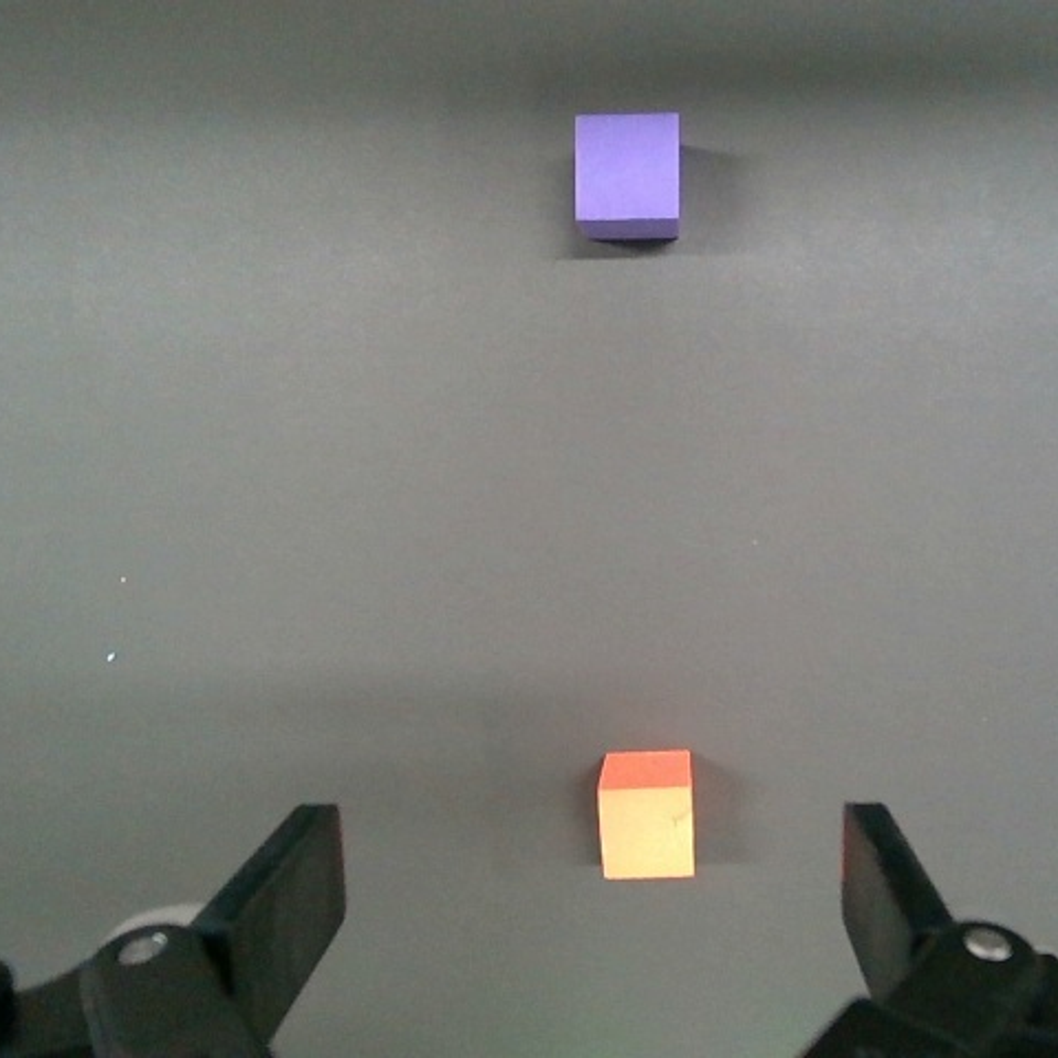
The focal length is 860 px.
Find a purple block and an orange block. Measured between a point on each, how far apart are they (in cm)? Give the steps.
Purple block: at (629, 153), depth ~ 50.4 cm
Orange block: at (649, 787), depth ~ 56.5 cm
Difference across the image ~ 39.5 cm
Depth difference = 56.5 - 50.4 = 6.1 cm
Total distance = sqrt(difference across the image**2 + depth difference**2) = sqrt(39.5**2 + 6.1**2) = 40.0 cm
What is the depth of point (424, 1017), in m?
0.648
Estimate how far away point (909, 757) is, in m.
0.597
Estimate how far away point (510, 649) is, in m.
0.604
